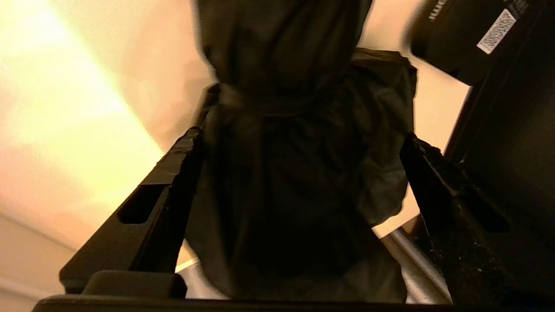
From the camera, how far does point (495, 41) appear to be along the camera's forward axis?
0.294m

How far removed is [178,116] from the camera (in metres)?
0.282
